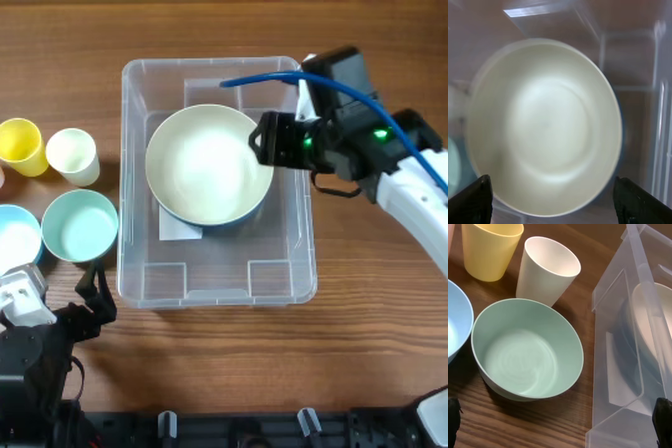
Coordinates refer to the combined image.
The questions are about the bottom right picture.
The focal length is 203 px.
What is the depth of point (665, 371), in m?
0.140
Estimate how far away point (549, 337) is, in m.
0.263
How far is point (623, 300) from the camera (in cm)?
25.3
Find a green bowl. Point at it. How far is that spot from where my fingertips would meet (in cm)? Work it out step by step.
Where the fingertips would meet: at (556, 408), depth ≈ 9.5 cm
Green bowl: at (526, 358), depth ≈ 24.3 cm
Ahead = object depth − fingertip depth = 24.3 − 9.5 = 14.8 cm
Right of the fingertips ≈ -3.8 cm
Down from the fingertips ≈ -0.7 cm
Straight-line distance = √(ahead² + right² + down²) = √(14.8² + (-3.8)² + (-0.7)²) = 15.3 cm
